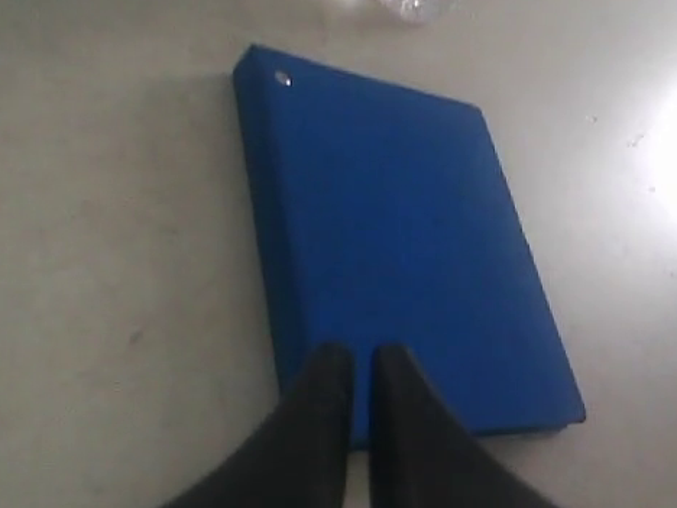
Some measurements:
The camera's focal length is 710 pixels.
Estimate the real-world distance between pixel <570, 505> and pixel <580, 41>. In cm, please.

Roughly 35.9 cm in a straight line.

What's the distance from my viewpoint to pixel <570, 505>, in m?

Depth: 0.322 m.

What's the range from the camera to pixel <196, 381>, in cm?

Its depth is about 26.5 cm.

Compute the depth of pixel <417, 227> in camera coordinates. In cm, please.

Estimated at 32.8 cm.

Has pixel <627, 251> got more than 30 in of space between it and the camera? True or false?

False

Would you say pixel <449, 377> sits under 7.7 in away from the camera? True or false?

False

